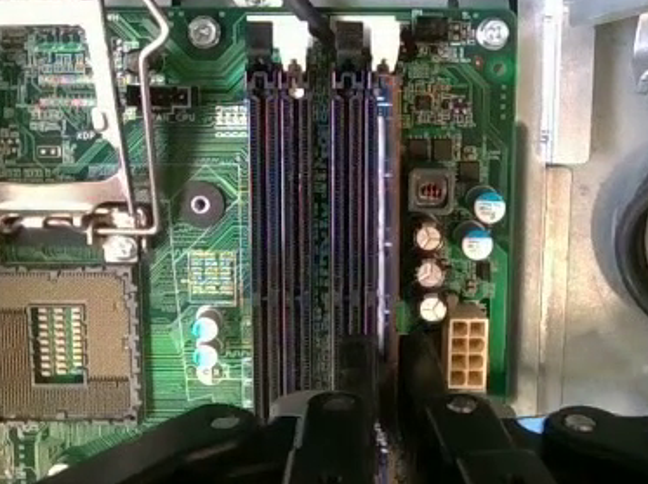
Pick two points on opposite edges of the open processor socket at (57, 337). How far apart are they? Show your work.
Real size ~ 4.0 cm
Edges: (57, 269), (57, 418)
Size in the image = 418 - 269 = 149 px
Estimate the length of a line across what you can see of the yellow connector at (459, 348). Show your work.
Real size ~ 1.1 cm
Edges: (443, 348), (487, 348)
Size in the image = 487 - 443 = 44 px
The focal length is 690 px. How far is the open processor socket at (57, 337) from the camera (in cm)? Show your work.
Depth = focal length * real size / size in the image = 690 * 4.0 / 149 = 18.5 cm
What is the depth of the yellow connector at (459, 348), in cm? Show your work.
Depth = focal length * real size / size in the image = 690 * 1.1 / 44 = 17.3 cm
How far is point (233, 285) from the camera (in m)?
0.178
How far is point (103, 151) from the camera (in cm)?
17.3
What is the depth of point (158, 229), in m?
0.172
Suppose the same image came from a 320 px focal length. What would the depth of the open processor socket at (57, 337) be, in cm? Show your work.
Depth = focal length * real size / size in the image = 320 * 4.0 / 149 = 8.6 cm
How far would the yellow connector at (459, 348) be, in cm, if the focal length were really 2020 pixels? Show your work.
Depth = focal length * real size / size in the image = 2020 * 1.1 / 44 = 50.5 cm
